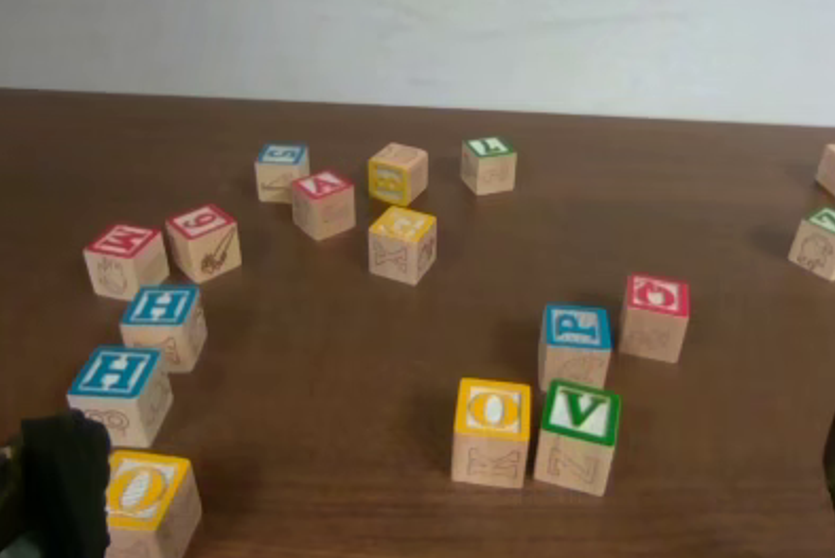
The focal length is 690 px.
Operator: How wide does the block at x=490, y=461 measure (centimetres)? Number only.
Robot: 3
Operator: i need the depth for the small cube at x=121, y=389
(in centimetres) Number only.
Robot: 28
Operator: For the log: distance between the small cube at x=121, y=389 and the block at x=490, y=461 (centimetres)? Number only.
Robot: 15
